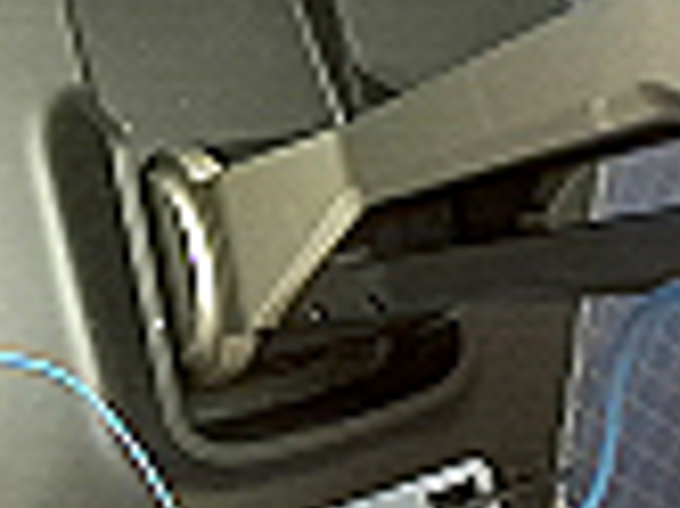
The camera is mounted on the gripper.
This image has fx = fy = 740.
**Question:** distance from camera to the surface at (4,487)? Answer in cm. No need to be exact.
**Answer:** From the viewpoint of this photo, the surface at (4,487) is 34 centimeters away.

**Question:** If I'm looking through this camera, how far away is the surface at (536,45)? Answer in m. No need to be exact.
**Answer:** Along the camera's viewing axis, the surface at (536,45) is 0.21 meters out.

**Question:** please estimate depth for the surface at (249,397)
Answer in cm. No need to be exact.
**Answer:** The surface at (249,397) has a depth from the camera of 46 centimeters.

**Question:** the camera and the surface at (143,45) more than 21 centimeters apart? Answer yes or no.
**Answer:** yes

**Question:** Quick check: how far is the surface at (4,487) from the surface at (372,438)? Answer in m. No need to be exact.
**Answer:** A straight line from the surface at (4,487) to the surface at (372,438) would be 0.22 meters long.

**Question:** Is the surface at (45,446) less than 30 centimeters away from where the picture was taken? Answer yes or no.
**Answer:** no

